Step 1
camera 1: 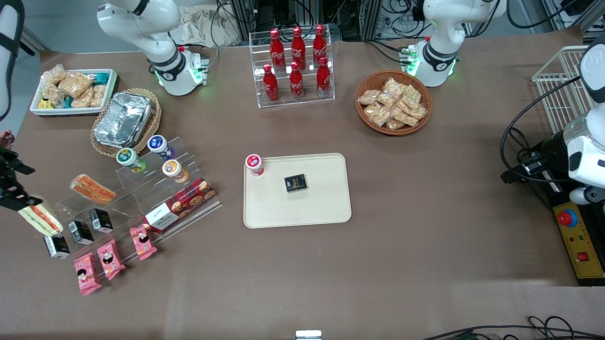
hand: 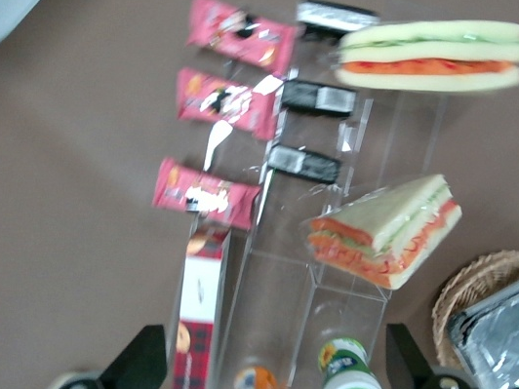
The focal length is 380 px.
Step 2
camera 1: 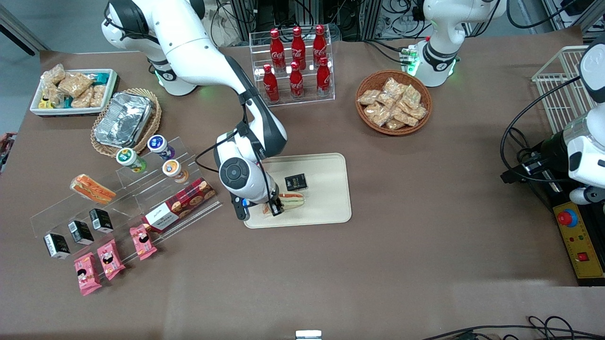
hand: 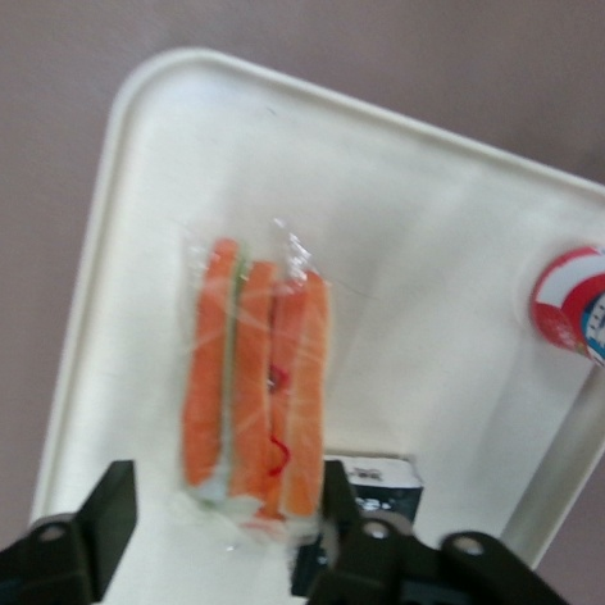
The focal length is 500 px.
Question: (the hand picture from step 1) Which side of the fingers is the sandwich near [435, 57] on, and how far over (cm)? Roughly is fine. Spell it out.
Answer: Eleven centimetres to the right

